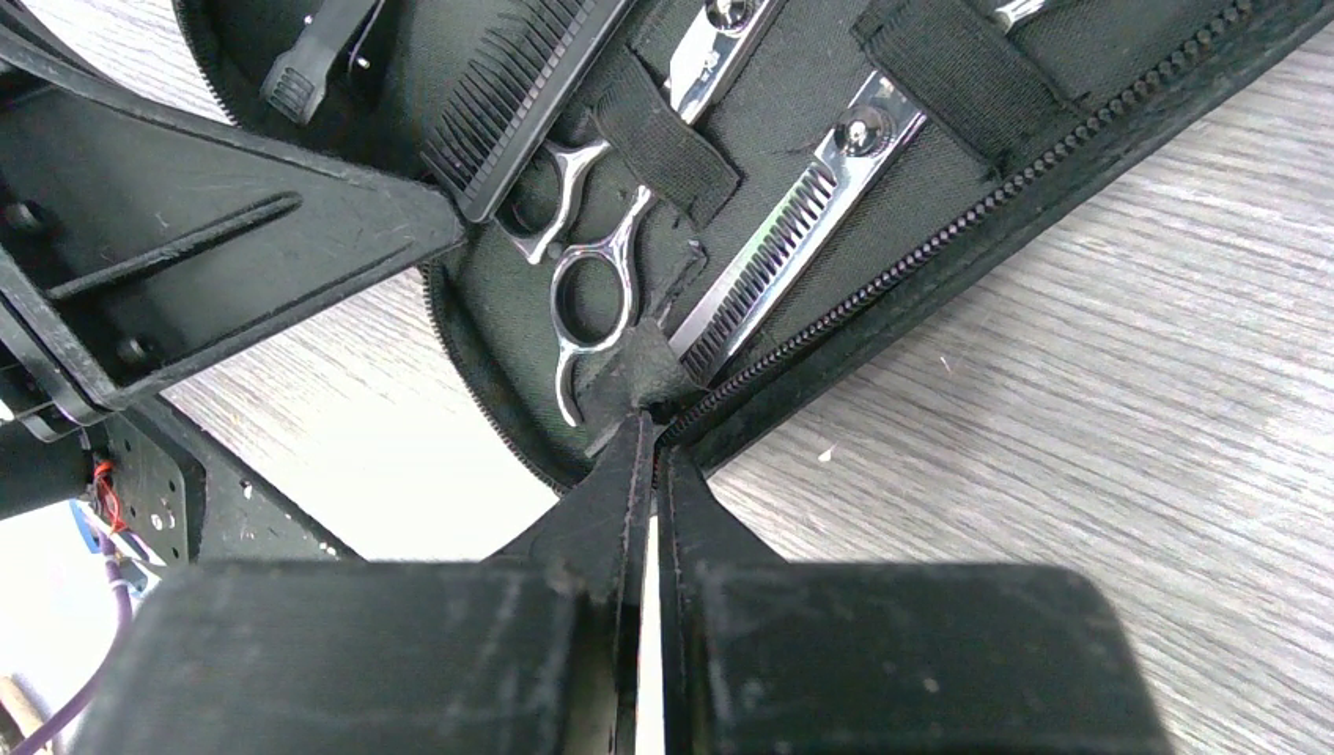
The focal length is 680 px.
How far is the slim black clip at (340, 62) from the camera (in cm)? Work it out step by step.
True span ≈ 2.9 cm
Endpoints: (274, 62), (386, 62)
Span in pixels = 386 − 274 = 112 px
Depth = focal length × true span / span in pixels = 680 × 2.9 / 112 = 17.6 cm
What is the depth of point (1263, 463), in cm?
11.1
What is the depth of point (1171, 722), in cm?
12.8
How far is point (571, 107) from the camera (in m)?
0.155
